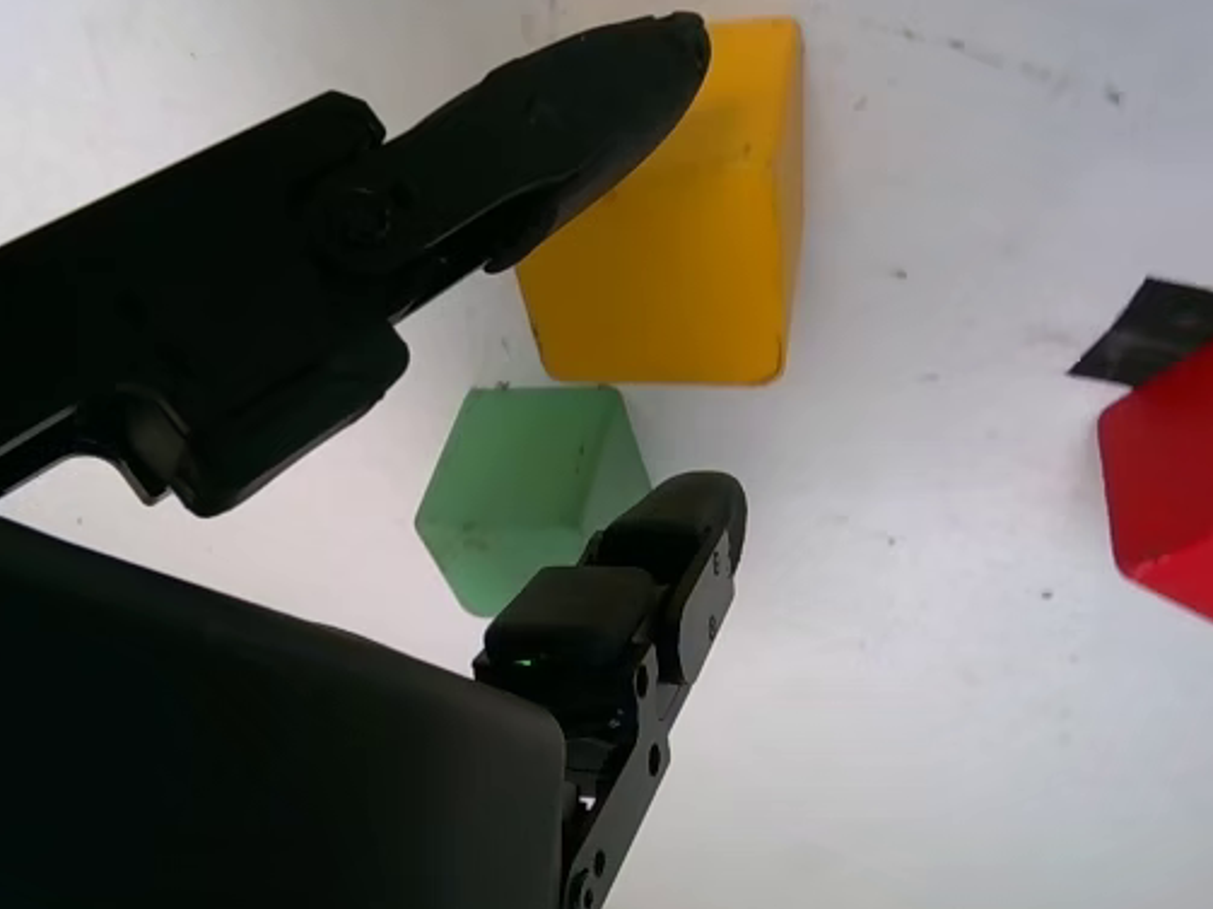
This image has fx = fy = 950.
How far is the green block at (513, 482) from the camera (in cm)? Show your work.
Physical size ≈ 6.5 cm
Endpoints: (423, 540), (625, 412)
Apparent size = √((625 − 423)² + (540 − 412)²) = 239 px
Depth = focal length × physical size ÷ apparent size = 950 × 6.5 ÷ 239 = 25.8 cm
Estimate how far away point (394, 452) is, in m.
0.32
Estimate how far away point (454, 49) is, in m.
0.20
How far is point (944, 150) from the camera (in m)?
0.18
